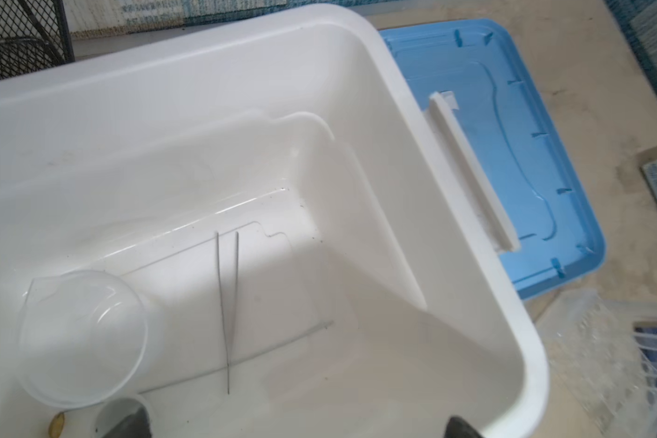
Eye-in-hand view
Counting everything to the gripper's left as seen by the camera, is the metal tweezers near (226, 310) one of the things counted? yes
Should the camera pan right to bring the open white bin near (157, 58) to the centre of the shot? no
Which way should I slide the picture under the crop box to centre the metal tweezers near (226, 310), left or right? right
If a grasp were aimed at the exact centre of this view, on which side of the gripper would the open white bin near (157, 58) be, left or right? left
